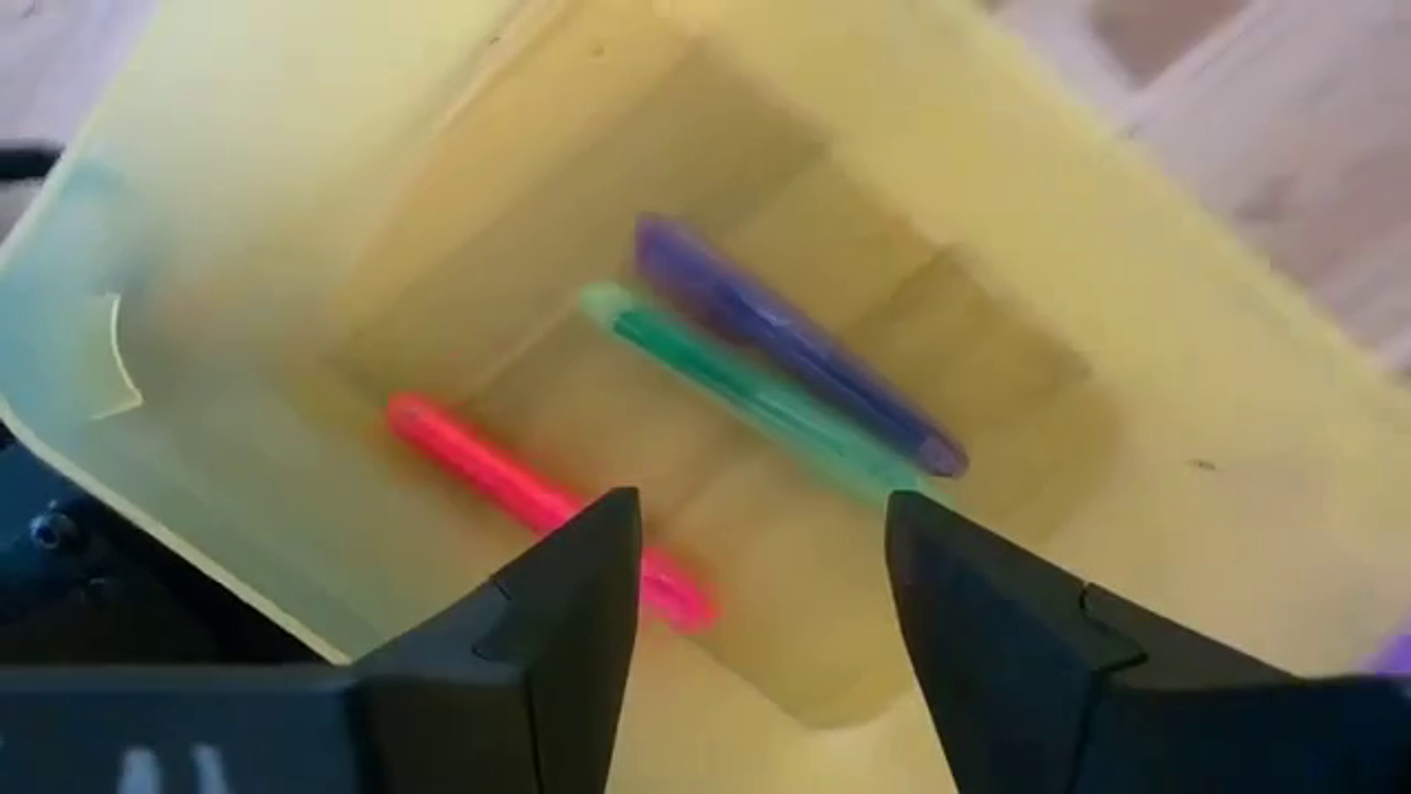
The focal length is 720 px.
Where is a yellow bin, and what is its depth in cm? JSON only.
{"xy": [360, 175], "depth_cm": 15.8}
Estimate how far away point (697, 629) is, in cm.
17.9
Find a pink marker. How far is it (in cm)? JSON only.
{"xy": [457, 448], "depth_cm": 16.5}
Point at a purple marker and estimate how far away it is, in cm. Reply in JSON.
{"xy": [737, 307], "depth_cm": 16.1}
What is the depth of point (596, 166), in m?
0.16
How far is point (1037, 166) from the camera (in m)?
0.16
